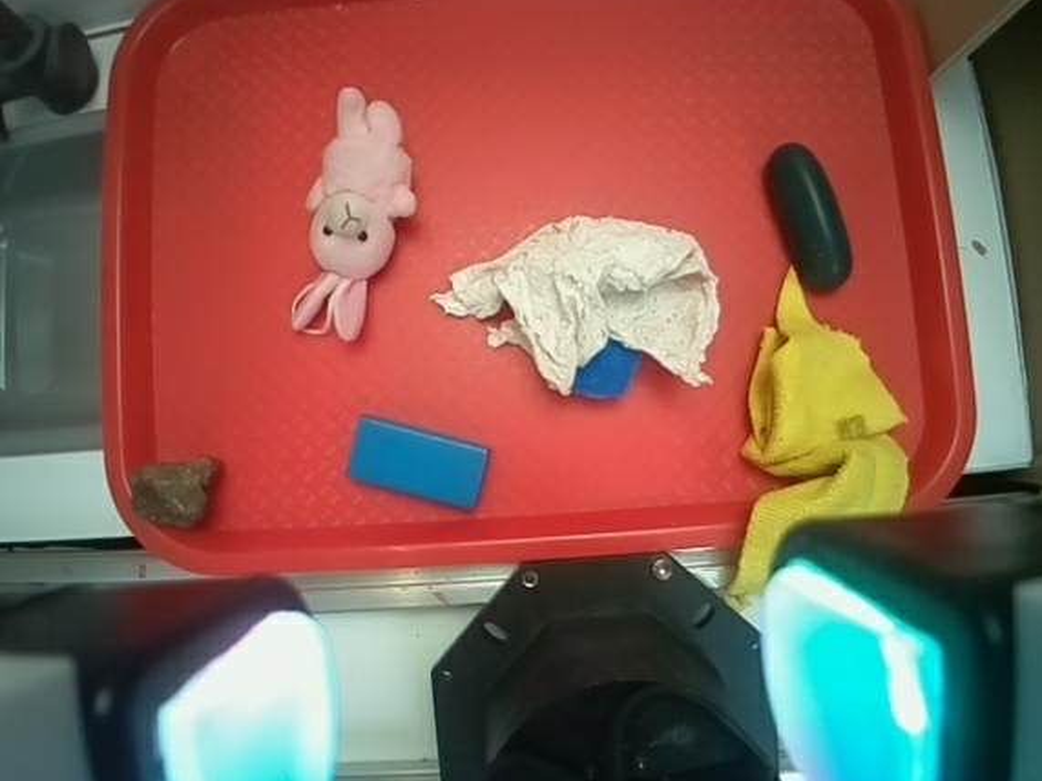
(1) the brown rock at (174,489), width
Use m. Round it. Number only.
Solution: 0.04
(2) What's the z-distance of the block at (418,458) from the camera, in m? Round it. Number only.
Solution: 0.27
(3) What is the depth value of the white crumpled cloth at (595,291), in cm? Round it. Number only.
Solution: 25
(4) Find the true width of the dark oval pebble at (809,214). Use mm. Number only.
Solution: 28
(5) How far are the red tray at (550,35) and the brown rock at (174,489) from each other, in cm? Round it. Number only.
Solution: 28
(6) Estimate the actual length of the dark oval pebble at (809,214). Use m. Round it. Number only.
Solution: 0.07
